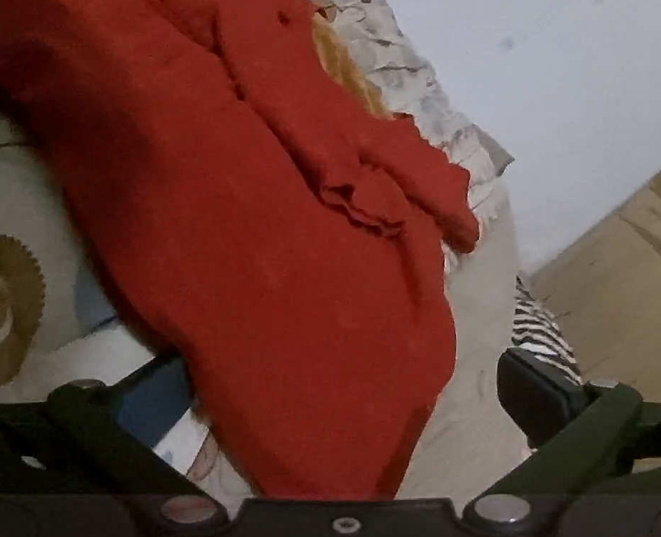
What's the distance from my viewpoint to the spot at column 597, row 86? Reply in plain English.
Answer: In camera coordinates, the spot at column 597, row 86 has a depth of 1404mm.
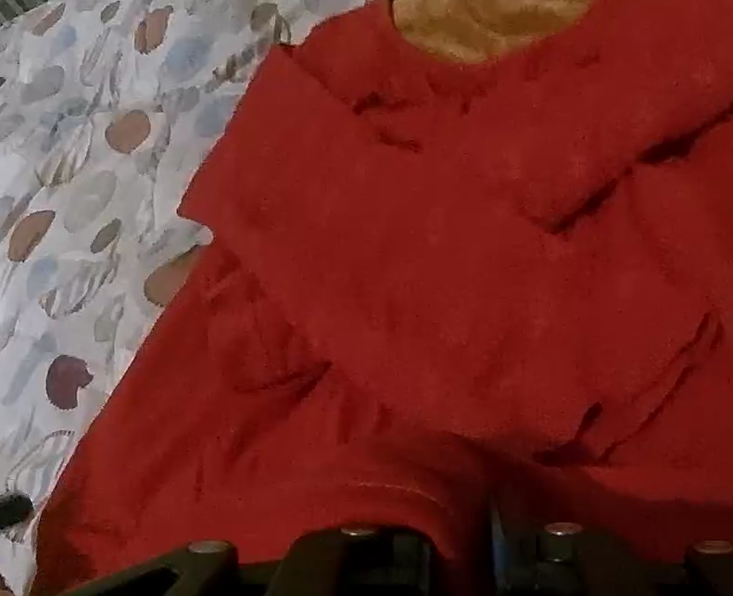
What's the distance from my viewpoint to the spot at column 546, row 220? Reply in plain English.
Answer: In camera coordinates, the spot at column 546, row 220 has a depth of 295mm.
